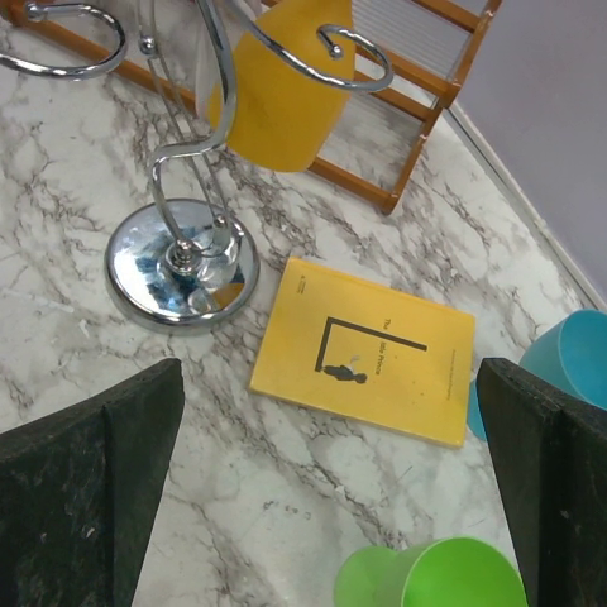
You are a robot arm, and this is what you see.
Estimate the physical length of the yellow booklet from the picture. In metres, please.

~0.213 meters

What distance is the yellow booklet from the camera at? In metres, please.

~0.498 meters

